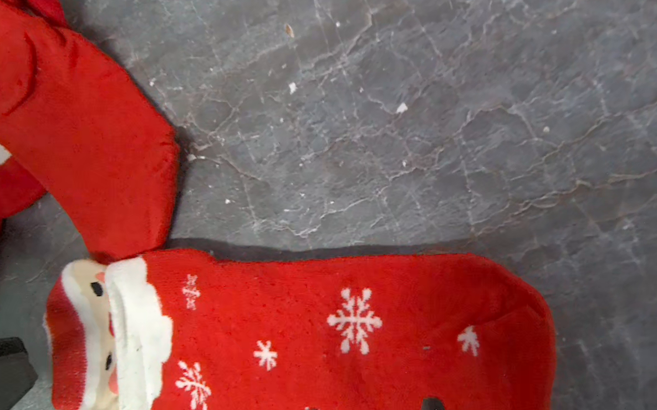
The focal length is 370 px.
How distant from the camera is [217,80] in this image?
0.20 metres

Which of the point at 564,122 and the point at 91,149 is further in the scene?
the point at 91,149

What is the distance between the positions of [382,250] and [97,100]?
18.4 centimetres

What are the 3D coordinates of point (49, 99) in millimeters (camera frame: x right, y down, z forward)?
(-160, -56, 237)

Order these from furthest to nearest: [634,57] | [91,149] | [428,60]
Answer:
[91,149] > [428,60] > [634,57]

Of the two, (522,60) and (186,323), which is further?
(186,323)

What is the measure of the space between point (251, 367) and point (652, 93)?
0.591ft

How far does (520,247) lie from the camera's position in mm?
128

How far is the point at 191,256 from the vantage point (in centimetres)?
18.3

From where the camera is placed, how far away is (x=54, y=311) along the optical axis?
0.681 feet

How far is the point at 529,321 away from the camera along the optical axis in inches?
4.66

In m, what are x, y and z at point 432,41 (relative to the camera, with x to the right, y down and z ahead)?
(0.042, -0.061, 0.149)

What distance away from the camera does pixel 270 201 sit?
177 mm

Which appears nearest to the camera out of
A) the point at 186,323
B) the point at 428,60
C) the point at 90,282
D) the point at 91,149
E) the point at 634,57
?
the point at 634,57

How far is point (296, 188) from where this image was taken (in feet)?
0.56

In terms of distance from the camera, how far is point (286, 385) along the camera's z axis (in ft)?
0.52

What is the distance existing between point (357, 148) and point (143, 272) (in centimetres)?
12.2

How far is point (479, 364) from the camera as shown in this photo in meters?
0.13

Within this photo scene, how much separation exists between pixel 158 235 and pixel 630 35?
8.41 inches

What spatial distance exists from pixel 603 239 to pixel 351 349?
0.10 meters

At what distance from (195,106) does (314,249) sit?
0.317 feet

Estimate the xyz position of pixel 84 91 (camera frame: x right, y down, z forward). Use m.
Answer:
(-0.137, -0.059, 0.230)

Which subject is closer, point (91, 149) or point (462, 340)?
point (462, 340)
